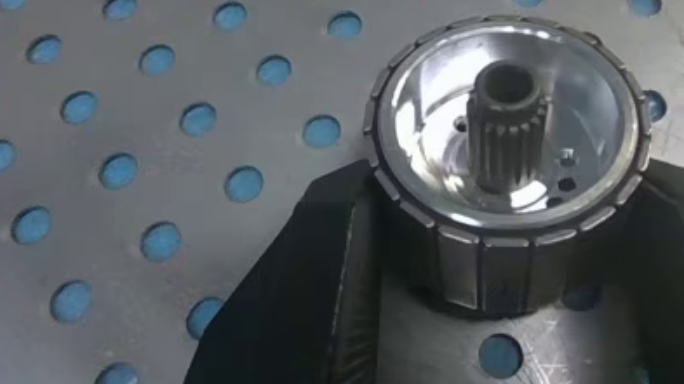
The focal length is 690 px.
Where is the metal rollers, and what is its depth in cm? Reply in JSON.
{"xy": [503, 158], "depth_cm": 9.1}
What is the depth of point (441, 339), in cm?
9.5
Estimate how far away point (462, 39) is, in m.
0.108
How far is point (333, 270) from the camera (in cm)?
8.2
